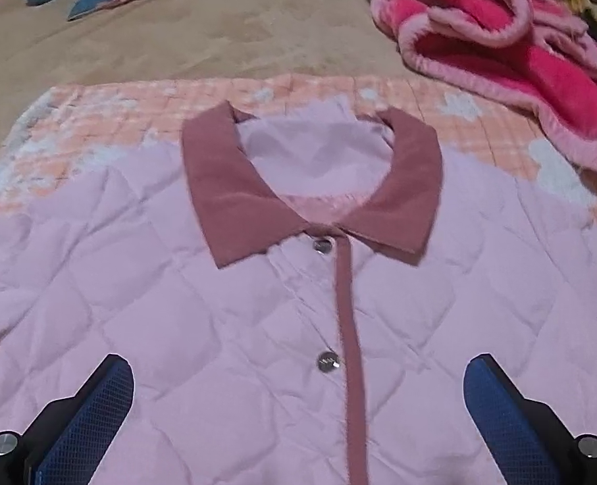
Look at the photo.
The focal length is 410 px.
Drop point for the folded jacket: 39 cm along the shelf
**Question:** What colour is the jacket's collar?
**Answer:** Dusty rose.

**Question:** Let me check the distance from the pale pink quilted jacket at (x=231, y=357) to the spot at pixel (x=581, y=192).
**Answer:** Best guess: 0.417 m.

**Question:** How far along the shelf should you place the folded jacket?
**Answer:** 39 cm

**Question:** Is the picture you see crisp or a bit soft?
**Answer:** A bit soft.

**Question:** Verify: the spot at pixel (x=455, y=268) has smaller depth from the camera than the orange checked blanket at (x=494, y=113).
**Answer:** yes

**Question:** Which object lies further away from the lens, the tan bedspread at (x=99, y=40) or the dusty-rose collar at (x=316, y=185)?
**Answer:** The tan bedspread is farther.

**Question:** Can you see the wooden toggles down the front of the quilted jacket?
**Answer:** No, its fasteners are round and metallic.

